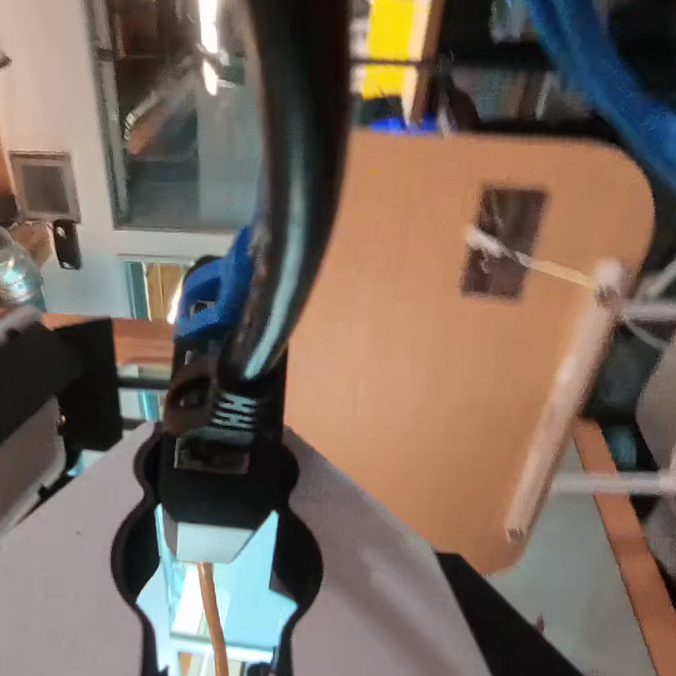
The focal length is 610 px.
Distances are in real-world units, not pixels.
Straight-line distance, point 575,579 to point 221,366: 62 cm.
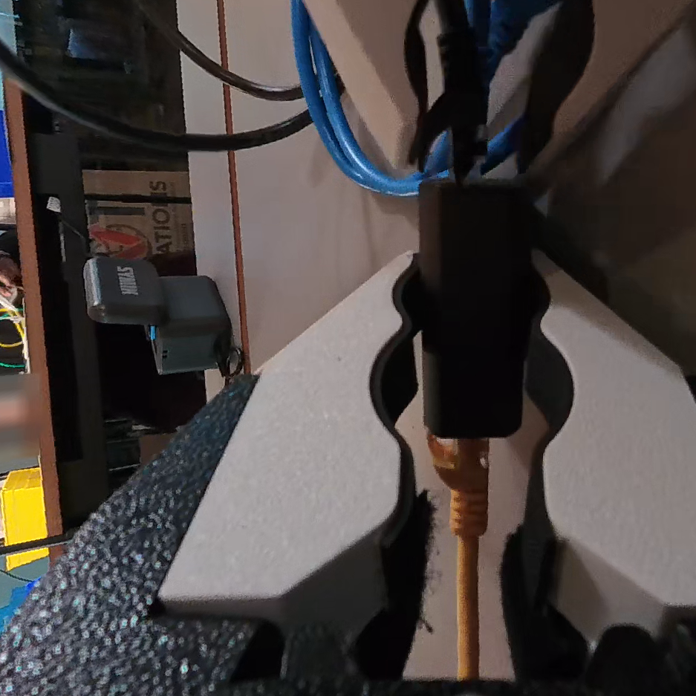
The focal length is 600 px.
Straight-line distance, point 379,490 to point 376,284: 5 cm.
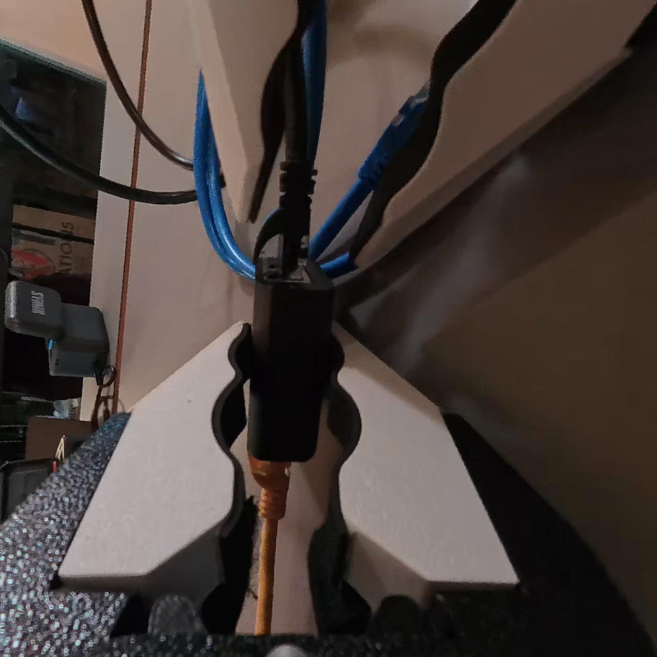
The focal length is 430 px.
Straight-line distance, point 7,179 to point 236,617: 165 cm.
